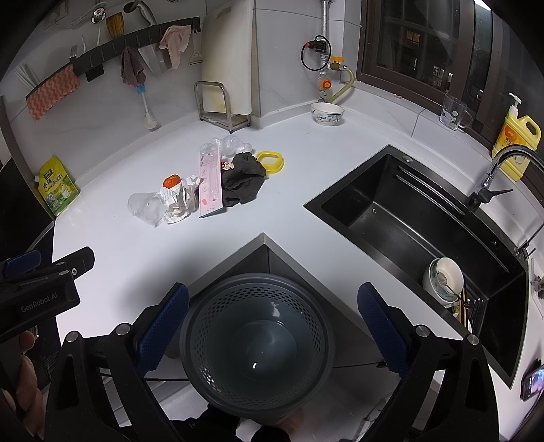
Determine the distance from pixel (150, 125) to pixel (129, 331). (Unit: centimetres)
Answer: 73.7 cm
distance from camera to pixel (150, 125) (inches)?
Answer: 22.0 in
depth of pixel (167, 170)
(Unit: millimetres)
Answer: 487 mm
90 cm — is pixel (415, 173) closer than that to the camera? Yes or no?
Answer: yes
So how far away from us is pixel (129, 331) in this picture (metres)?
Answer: 0.063 m
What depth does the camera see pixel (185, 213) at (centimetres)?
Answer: 38.0 cm
